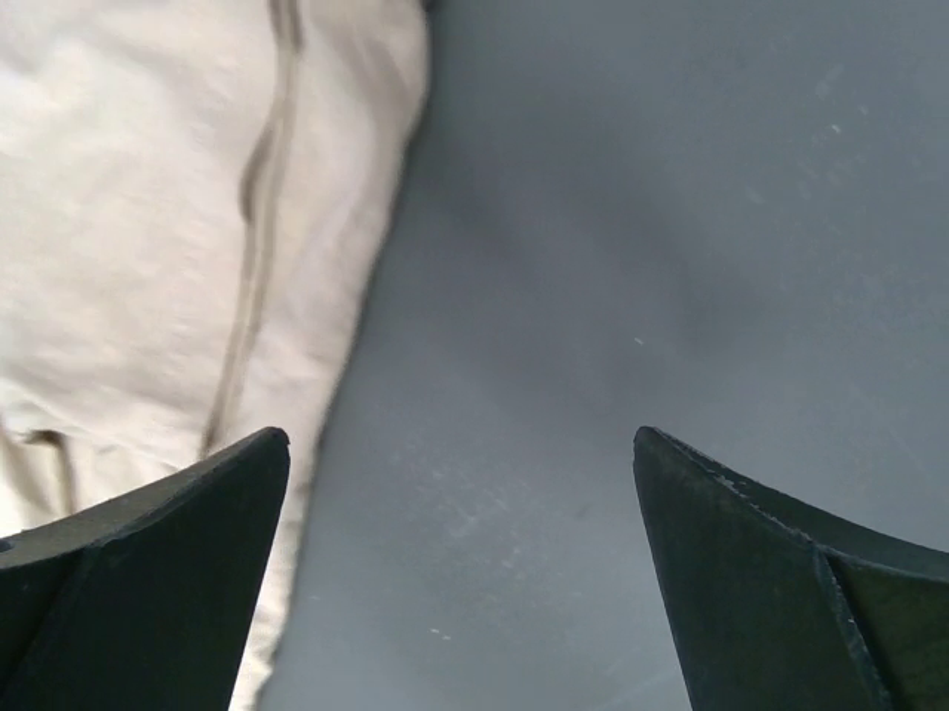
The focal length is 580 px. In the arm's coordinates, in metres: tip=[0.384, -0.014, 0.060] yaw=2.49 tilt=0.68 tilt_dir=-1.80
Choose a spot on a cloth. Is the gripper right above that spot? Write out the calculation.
Cloth: pixel (202, 151)
Where the gripper would land: (504, 389)
Error right in the picture ≈ -0.099 m
Error up in the picture ≈ 0.074 m
Picture right, in the arm's axes = (cos(yaw), sin(yaw)) = (cos(2.49), sin(2.49)) = (-0.795, 0.606)
Picture up, in the arm's axes = (-sin(yaw), cos(yaw)) = (-0.606, -0.795)
Move = error right * picture right + error up * picture up = -0.099 * (-0.795, 0.606) + 0.074 * (-0.606, -0.795) = (0.034, -0.119) m
New position = tip + move = (0.384, -0.014) + (0.034, -0.119) = (0.418, -0.133) m
Distance to move = sqrt(0.034^2 + (-0.119)^2) = 0.124 m
Lined up (within 0.02 m)? 0.124 >= 0.02, so no
